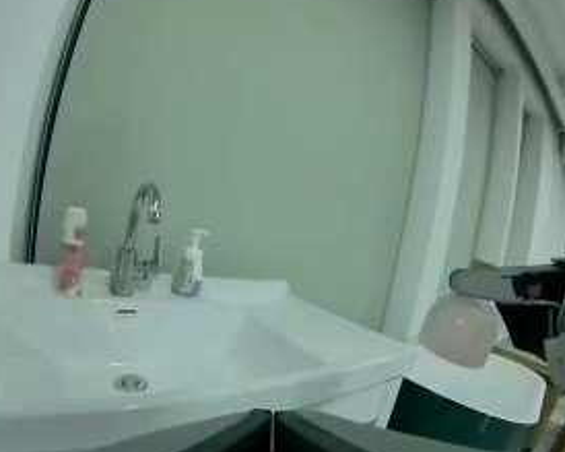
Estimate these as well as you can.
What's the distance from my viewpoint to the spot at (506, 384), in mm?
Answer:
approx. 927 mm
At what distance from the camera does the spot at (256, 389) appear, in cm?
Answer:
approx. 35.9 cm
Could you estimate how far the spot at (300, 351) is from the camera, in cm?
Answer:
approx. 58.4 cm
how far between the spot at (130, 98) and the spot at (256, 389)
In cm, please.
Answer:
approx. 83.6 cm
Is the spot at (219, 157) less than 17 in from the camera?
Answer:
no
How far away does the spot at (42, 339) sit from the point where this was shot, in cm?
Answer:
approx. 49.4 cm
